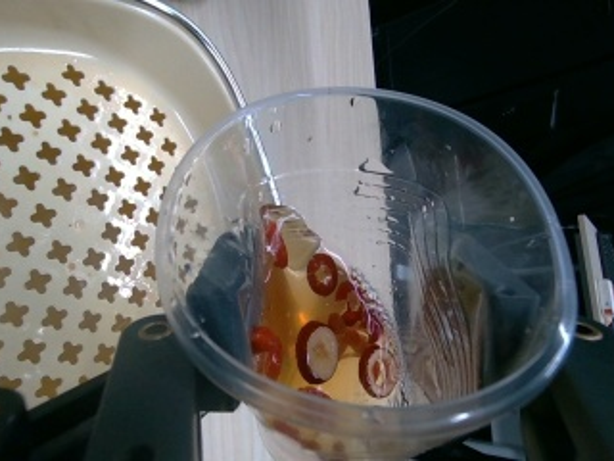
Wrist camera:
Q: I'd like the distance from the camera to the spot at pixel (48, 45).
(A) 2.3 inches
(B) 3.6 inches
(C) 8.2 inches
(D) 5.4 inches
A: (D) 5.4 inches
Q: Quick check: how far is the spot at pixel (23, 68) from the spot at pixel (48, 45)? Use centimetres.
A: 1.2 centimetres
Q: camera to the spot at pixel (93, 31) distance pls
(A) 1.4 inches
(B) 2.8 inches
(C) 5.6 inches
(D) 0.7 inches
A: (C) 5.6 inches
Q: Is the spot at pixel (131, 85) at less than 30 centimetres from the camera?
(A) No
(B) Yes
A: (B) Yes
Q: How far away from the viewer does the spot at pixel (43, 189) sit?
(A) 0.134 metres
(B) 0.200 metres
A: (A) 0.134 metres
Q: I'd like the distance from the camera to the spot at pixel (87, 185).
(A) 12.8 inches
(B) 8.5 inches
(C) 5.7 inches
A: (C) 5.7 inches
